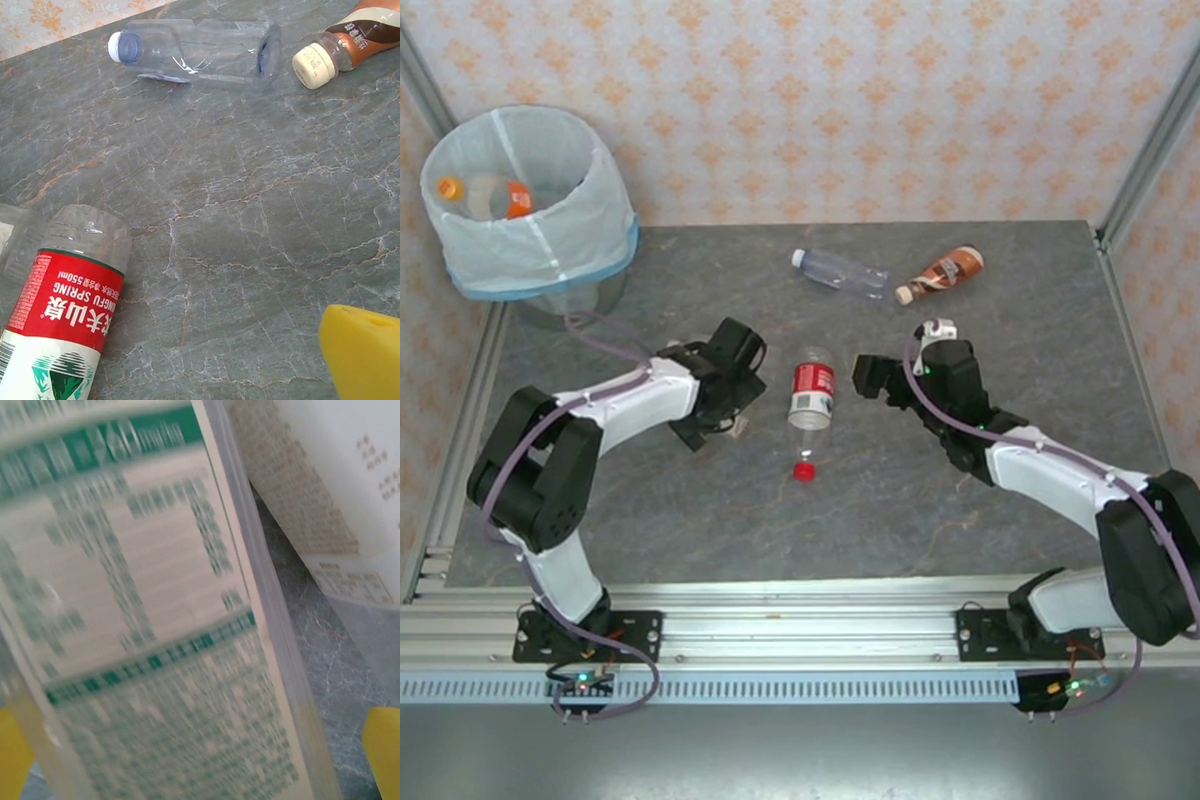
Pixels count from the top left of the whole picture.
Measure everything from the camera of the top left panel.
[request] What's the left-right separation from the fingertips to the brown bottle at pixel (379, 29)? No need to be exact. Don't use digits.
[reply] right: sixteen centimetres
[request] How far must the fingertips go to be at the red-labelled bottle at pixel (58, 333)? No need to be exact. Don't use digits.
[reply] twelve centimetres
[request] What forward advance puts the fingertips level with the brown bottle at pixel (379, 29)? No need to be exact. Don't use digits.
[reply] nineteen centimetres
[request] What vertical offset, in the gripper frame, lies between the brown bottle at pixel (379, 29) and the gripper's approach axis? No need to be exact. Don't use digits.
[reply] up: eight centimetres
